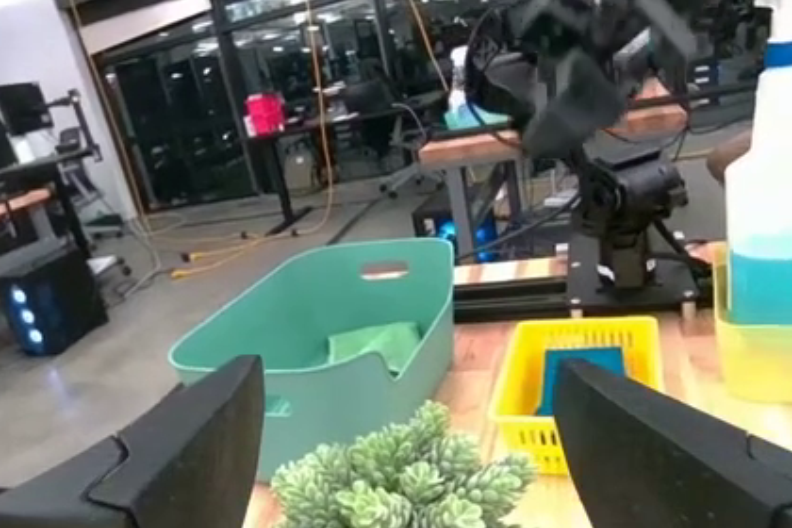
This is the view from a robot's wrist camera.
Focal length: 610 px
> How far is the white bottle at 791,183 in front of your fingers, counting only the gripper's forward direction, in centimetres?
Around 33.3 centimetres
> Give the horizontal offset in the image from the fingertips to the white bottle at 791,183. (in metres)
0.296 metres to the right
